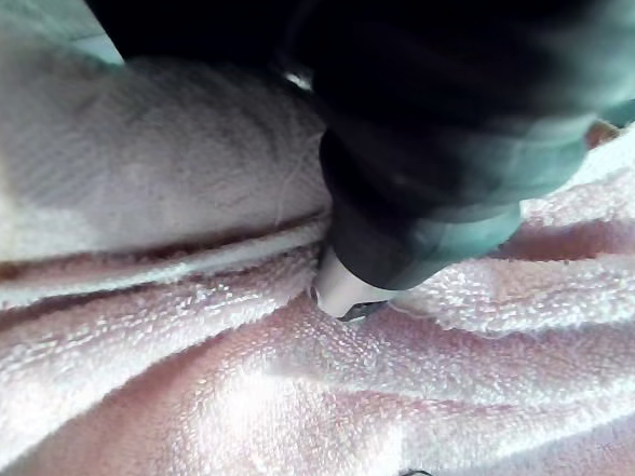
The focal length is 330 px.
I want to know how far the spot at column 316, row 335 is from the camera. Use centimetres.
The spot at column 316, row 335 sits about 9.5 cm away.
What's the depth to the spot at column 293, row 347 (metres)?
Close to 0.093 m.
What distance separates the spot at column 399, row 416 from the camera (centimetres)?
Around 9.8 cm.
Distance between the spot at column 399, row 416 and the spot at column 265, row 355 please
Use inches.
approx 1.8 in
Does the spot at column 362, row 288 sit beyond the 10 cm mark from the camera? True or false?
False.
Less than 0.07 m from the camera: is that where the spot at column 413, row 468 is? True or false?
False.
